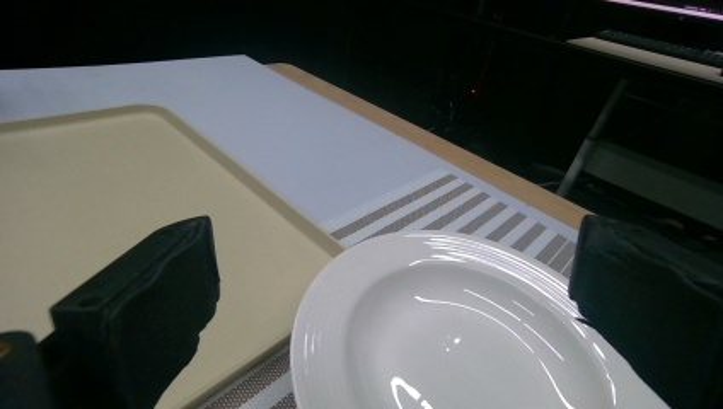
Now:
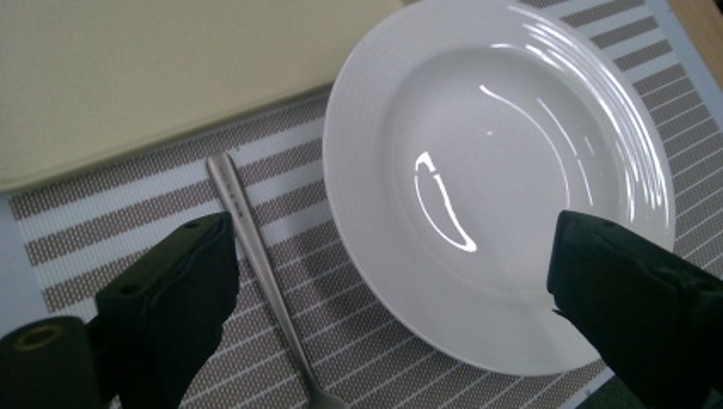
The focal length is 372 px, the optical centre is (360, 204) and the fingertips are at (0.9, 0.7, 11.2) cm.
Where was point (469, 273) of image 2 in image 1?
out of view
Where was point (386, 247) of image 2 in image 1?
out of view
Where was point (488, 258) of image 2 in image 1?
out of view
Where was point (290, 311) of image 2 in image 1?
out of view
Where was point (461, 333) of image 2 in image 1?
out of view
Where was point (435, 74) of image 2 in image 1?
[375, 299]
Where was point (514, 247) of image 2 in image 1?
out of view
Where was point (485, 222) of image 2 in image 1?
out of view
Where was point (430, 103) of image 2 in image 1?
[382, 325]
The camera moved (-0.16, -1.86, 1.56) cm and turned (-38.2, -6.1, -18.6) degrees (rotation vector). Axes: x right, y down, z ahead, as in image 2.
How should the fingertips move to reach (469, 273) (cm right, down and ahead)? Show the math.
Match in image 1: out of view, so can't triangulate
Depth: about 20.1 cm
Right of the camera = (x - centre x) * depth / focal length = (469 - 360) * 20.1 / 372 = 5.9 cm
Down from the camera = (y - centre y) * depth / focal length = (273 - 204) * 20.1 / 372 = 3.7 cm
Offset = (right, down, depth) - fingertips = (5.9, 3.7, 20.1) - (0.9, 0.7, 11.2) = (5.0, 3.0, 8.9) cm
Would the fingertips close on that exact spot? no
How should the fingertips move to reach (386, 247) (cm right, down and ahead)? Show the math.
Match in image 1: out of view, so can't triangulate
Depth: about 17.8 cm
Right of the camera = (x - centre x) * depth / focal length = (386 - 360) * 17.8 / 372 = 1.2 cm
Down from the camera = (y - centre y) * depth / focal length = (247 - 204) * 17.8 / 372 = 2.1 cm
Offset = (right, down, depth) - fingertips = (1.2, 2.1, 17.8) - (0.9, 0.7, 11.2) = (0.3, 1.4, 6.6) cm
Would the fingertips close on that exact spot? no
